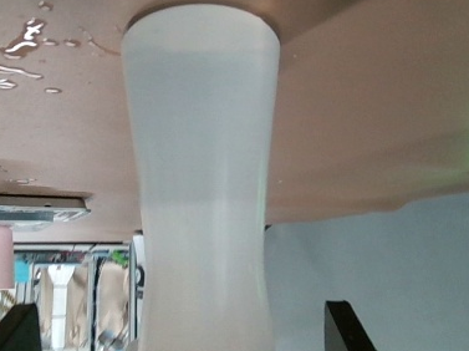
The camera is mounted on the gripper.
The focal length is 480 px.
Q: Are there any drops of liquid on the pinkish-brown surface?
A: Yes, there are some drops.
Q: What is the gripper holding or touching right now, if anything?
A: Nothing, it seems
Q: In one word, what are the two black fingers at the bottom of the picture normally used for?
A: Gripping
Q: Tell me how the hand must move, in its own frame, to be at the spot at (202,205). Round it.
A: Right by 0.01 m, up by 0.03 m, forward by 0.01 m
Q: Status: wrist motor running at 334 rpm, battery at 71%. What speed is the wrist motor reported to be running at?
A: The wrist motor is running at 334 rpm.
